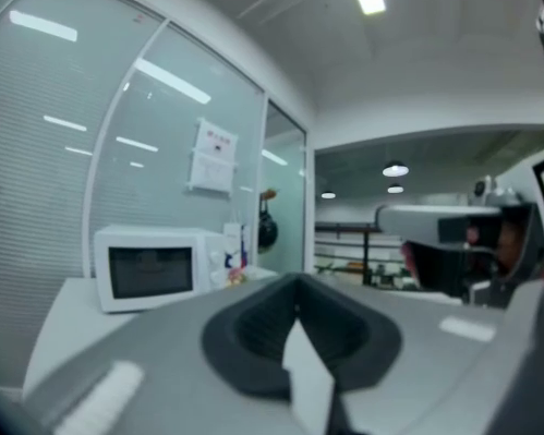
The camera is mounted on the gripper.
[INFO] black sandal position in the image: Not in view
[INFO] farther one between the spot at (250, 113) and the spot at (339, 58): The spot at (339, 58)
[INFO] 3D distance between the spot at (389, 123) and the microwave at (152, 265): 8.0 feet
